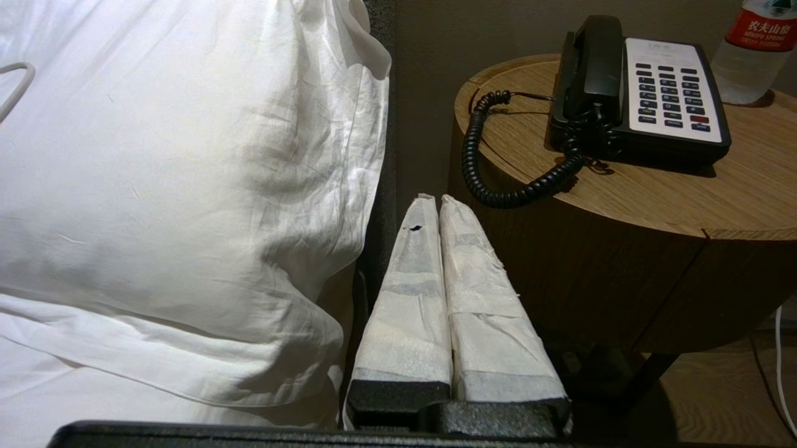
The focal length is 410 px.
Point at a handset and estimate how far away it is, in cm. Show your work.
Pixel: (593, 89)
Edge pixels: (576, 66), (621, 70)
Size in pixels = √((621 − 576)² + (70 − 66)²) = 45 px
Real size ≈ 4.3 cm
Depth = focal length × real size / size in pixels = 410 × 4.3 / 45 = 39.2 cm
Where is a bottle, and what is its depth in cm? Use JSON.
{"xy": [754, 51], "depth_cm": 45.6}
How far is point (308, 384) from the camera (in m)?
0.323
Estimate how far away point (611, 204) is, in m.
0.352
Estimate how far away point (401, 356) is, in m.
0.078
